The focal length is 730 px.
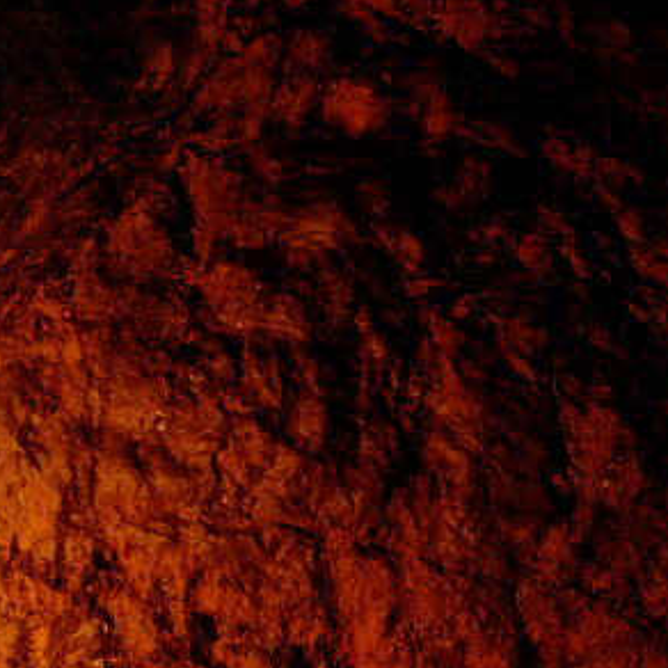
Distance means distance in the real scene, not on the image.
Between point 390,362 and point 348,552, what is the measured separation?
39cm

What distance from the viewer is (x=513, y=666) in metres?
1.29

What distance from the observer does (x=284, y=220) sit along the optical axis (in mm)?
1628

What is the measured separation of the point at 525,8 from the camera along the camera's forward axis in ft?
5.08

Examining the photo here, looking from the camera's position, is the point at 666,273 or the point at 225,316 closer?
the point at 666,273

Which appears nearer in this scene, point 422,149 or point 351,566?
point 351,566

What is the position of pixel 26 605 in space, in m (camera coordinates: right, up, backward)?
(-0.68, -0.60, -1.54)

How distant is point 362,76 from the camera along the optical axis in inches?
64.3

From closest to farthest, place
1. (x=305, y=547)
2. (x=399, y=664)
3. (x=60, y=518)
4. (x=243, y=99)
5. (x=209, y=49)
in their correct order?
(x=399, y=664) → (x=305, y=547) → (x=60, y=518) → (x=243, y=99) → (x=209, y=49)

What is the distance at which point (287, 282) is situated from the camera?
156 cm

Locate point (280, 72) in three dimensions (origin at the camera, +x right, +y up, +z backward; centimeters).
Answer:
(-14, 63, -182)

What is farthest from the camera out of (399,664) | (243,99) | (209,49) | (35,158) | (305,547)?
(35,158)

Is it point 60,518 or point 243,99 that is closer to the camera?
point 60,518

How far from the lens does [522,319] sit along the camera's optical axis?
1415mm

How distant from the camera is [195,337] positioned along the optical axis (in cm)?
164

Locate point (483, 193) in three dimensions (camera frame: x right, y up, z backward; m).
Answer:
(0.29, 0.27, -1.47)

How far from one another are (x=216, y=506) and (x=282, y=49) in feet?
3.66

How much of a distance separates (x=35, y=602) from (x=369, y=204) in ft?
3.70

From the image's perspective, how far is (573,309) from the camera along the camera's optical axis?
4.60 feet

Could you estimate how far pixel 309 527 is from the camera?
146 cm

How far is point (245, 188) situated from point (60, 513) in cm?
87

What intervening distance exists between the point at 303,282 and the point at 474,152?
16.7 inches

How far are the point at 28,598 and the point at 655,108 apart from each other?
64.4 inches
